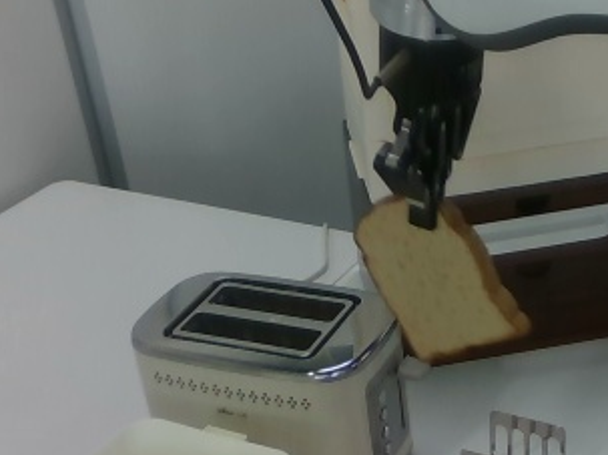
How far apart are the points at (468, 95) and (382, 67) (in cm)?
6.4
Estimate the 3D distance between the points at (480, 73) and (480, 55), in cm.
1.5
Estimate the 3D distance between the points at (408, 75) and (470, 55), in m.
0.045
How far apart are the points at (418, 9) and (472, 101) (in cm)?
15.1
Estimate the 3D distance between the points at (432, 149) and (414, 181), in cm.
2.9
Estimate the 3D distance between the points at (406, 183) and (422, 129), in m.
0.040
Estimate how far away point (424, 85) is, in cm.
84.1
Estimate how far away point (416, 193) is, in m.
0.898
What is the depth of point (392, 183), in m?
0.895
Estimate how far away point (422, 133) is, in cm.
87.2
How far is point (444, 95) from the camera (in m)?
0.848
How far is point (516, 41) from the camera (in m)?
0.686
